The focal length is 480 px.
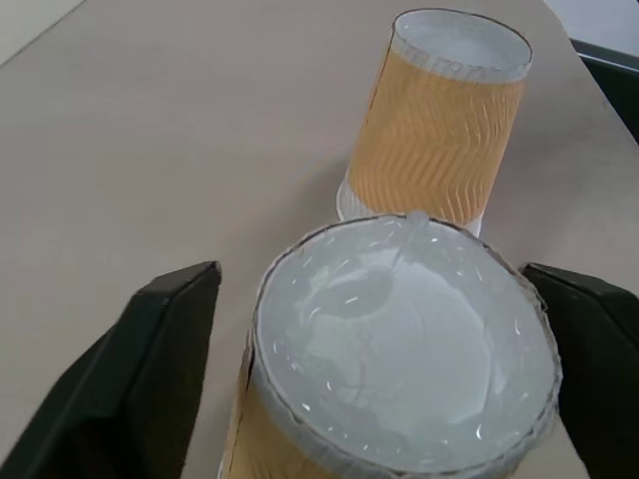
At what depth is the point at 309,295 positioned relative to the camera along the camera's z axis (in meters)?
0.082

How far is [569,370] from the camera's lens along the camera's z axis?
81mm

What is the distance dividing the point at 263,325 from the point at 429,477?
0.033 m

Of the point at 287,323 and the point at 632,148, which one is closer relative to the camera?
the point at 287,323

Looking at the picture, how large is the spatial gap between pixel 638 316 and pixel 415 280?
3.4 cm

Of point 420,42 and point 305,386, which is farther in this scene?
point 420,42

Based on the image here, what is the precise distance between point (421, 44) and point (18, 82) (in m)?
0.236

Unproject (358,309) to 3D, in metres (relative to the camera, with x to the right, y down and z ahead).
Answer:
(0.007, 0.012, 0.080)

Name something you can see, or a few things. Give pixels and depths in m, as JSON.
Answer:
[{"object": "cup", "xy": [402, 369], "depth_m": 0.072}]

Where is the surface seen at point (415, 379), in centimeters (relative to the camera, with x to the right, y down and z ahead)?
(1.5, 2.1, 7.2)

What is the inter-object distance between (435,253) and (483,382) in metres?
0.024

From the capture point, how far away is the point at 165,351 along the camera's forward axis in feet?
0.235

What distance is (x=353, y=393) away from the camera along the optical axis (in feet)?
0.225

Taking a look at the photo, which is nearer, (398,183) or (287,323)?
(287,323)

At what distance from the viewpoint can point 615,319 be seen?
7.0 centimetres

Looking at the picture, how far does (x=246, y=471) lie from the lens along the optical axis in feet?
0.292

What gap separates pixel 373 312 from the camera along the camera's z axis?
7.9 centimetres

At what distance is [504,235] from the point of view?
0.772 feet
